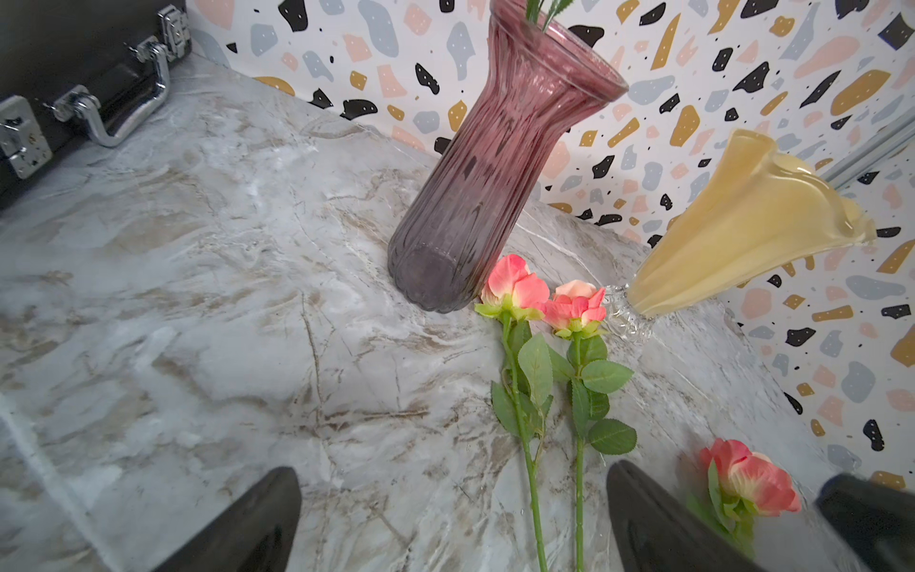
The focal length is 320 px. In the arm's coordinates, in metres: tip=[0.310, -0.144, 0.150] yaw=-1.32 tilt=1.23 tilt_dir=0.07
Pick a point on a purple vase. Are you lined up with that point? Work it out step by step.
Purple vase: at (551, 82)
Where the gripper would land, going straight down: (349, 539)
Error right in the image ≈ 0.032 m
Error up in the image ≈ 0.177 m
Image right, in the arm's axes = (cos(yaw), sin(yaw)) = (cos(-1.32), sin(-1.32)) = (0.248, -0.969)
Image up, in the arm's axes = (-sin(yaw), cos(yaw)) = (0.969, 0.248)
Move = error right × image right + error up × image up = 0.032 × (0.248, -0.969) + 0.177 × (0.969, 0.248) = (0.179, 0.013) m
New position = tip + move = (0.310, -0.144) + (0.179, 0.013) = (0.489, -0.131) m
Length of the move = √(0.179² + 0.013²) = 0.179 m
Lined up (within 0.02 m)? 0.179 ≥ 0.02, so no
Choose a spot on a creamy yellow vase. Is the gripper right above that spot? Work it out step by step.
Creamy yellow vase: at (767, 215)
Where the gripper would land, going straight down: (349, 539)
Error right in the image ≈ 0.290 m
Error up in the image ≈ 0.219 m
Image right, in the arm's axes = (cos(yaw), sin(yaw)) = (cos(-1.32), sin(-1.32)) = (0.248, -0.969)
Image up, in the arm's axes = (-sin(yaw), cos(yaw)) = (0.969, 0.248)
Move = error right × image right + error up × image up = 0.290 × (0.248, -0.969) + 0.219 × (0.969, 0.248) = (0.284, -0.227) m
New position = tip + move = (0.310, -0.144) + (0.284, -0.227) = (0.594, -0.371) m
Length of the move = √(0.284² + (-0.227)²) = 0.364 m
Lined up (within 0.02 m)? 0.364 ≥ 0.02, so no
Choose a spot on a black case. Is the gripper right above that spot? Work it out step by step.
Black case: at (68, 42)
Where the gripper would land, going straight down: (349, 539)
Error right in the image ≈ -0.264 m
Error up in the image ≈ 0.256 m
Image right, in the arm's axes = (cos(yaw), sin(yaw)) = (cos(-1.32), sin(-1.32)) = (0.248, -0.969)
Image up, in the arm's axes = (-sin(yaw), cos(yaw)) = (0.969, 0.248)
Move = error right × image right + error up × image up = -0.264 × (0.248, -0.969) + 0.256 × (0.969, 0.248) = (0.183, 0.319) m
New position = tip + move = (0.310, -0.144) + (0.183, 0.319) = (0.493, 0.175) m
Length of the move = √(0.183² + 0.319²) = 0.368 m
Lined up (within 0.02 m)? 0.368 ≥ 0.02, so no
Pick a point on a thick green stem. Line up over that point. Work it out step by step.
Thick green stem: at (506, 316)
Where the gripper would land, going straight down: (349, 539)
Error right in the image ≈ 0.119 m
Error up in the image ≈ 0.178 m
Image right, in the arm's axes = (cos(yaw), sin(yaw)) = (cos(-1.32), sin(-1.32)) = (0.248, -0.969)
Image up, in the arm's axes = (-sin(yaw), cos(yaw)) = (0.969, 0.248)
Move = error right × image right + error up × image up = 0.119 × (0.248, -0.969) + 0.178 × (0.969, 0.248) = (0.202, -0.071) m
New position = tip + move = (0.310, -0.144) + (0.202, -0.071) = (0.512, -0.215) m
Length of the move = √(0.202² + (-0.071)²) = 0.214 m
Lined up to begin with (within 0.02 m)? 0.214 ≥ 0.02, so no
